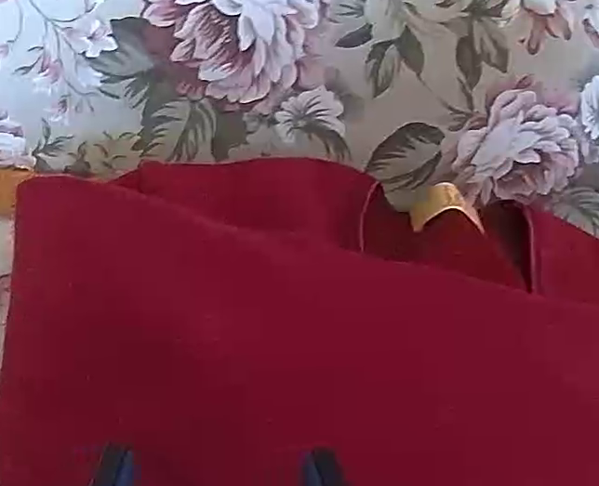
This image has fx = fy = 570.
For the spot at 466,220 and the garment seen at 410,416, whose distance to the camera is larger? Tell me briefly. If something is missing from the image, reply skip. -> The spot at 466,220, it's more distant.
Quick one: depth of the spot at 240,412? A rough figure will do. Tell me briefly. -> That's 16 cm.
